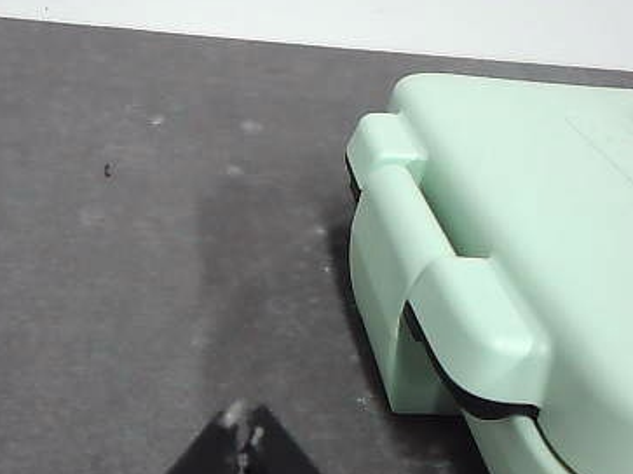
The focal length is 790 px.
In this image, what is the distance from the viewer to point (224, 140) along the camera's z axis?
0.505m

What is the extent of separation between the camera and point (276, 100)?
0.579 metres

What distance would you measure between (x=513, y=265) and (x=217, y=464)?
0.584ft

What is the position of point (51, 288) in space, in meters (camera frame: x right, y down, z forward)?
(-0.117, 0.023, 0.341)

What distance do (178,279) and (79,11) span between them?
40.2 cm

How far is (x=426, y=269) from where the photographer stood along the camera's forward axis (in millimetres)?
265

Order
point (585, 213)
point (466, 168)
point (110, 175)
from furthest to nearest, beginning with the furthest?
point (110, 175) → point (466, 168) → point (585, 213)

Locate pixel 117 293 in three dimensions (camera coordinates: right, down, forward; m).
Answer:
(-0.088, 0.025, 0.346)

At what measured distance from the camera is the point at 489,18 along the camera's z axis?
0.738 meters

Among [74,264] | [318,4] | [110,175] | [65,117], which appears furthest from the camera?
[318,4]

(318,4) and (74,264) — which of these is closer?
(74,264)

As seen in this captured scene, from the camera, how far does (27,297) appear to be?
33.3 centimetres

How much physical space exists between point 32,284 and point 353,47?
0.461 m

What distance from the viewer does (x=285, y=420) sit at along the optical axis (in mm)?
294

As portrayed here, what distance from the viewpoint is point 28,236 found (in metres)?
0.374

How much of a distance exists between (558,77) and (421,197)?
0.466 m

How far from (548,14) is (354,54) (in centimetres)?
18.9

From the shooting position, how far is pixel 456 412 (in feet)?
0.991

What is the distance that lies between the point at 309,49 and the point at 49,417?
0.485m

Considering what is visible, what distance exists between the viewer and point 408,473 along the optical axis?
282mm

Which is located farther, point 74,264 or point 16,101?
point 16,101

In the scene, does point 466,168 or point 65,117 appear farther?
point 65,117

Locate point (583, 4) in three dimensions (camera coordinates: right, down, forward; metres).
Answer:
(0.239, -0.210, 0.746)
